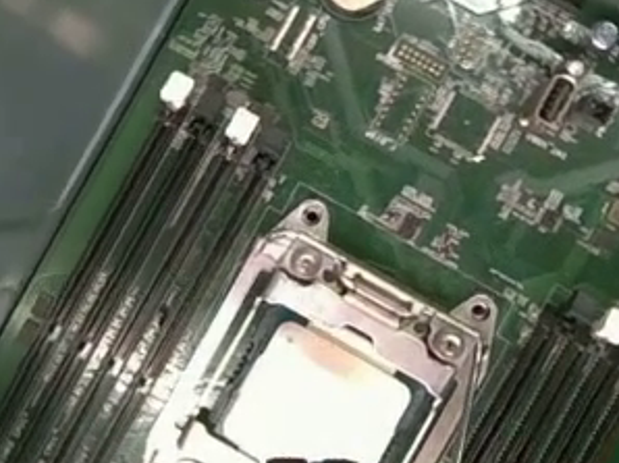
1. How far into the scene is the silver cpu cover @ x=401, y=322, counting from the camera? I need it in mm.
around 241 mm
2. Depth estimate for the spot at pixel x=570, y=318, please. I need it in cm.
around 23.1 cm
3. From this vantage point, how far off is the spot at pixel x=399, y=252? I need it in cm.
around 24.2 cm
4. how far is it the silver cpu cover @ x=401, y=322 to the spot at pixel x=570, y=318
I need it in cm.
around 4.6 cm
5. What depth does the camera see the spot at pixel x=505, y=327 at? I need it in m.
around 0.244 m
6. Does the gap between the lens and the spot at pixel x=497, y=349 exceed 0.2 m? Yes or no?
yes
